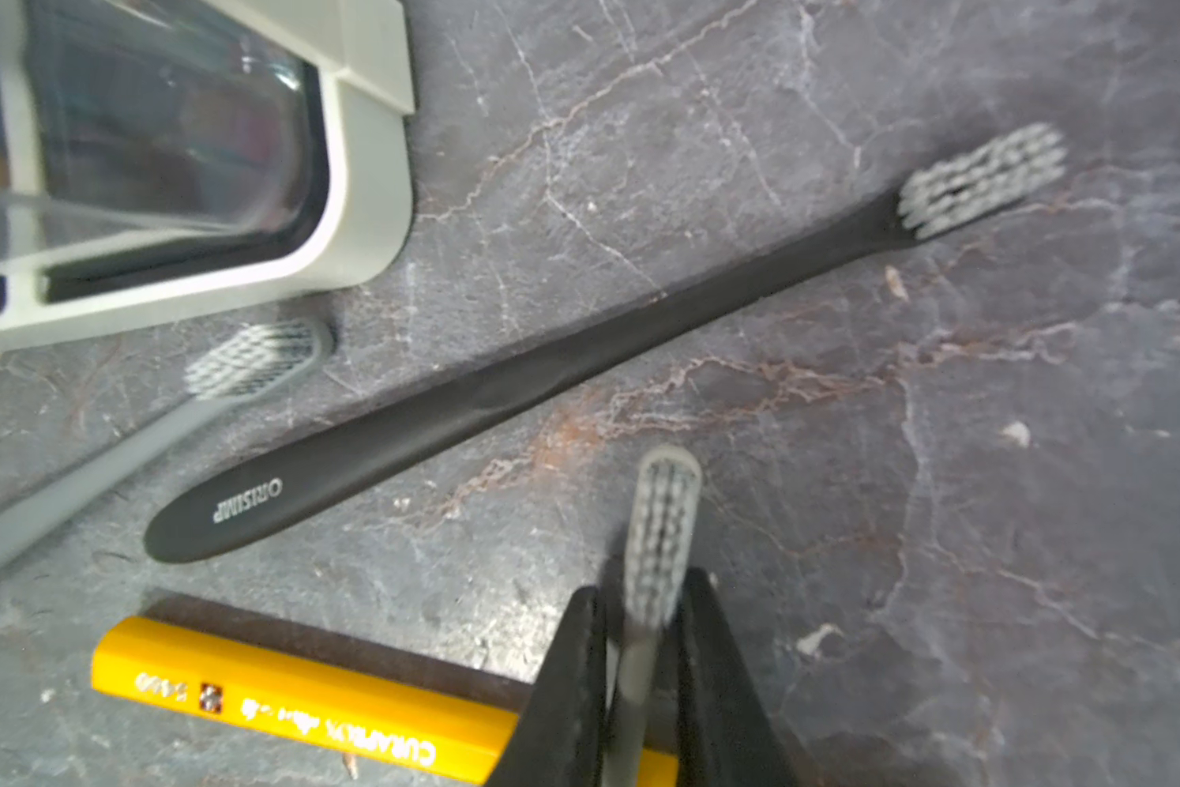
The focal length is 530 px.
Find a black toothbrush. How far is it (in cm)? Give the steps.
Position in the image: (317, 471)
Endpoints: (146, 548), (1061, 139)
Size in pixels = √((1061 − 146)² + (548 − 139)²) = 1002 px
True size ≈ 19.1 cm
Distance = focal length × true size ÷ size in pixels = 530 × 19.1 ÷ 1002 = 10.1 cm
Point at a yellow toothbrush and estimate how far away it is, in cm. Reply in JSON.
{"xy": [164, 665], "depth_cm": 11.3}
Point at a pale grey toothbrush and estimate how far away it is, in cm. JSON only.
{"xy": [269, 352], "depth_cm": 10.1}
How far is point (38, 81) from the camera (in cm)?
10.5
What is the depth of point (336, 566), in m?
0.115
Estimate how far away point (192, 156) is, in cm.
9.7
